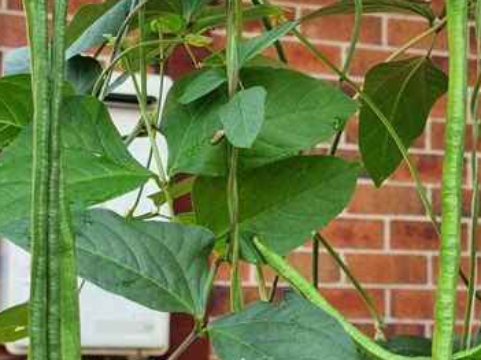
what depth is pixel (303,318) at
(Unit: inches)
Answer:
around 35.6 inches
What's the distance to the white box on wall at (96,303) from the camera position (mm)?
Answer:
around 3415 millimeters
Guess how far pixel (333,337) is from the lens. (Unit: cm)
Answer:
around 88.8 centimeters
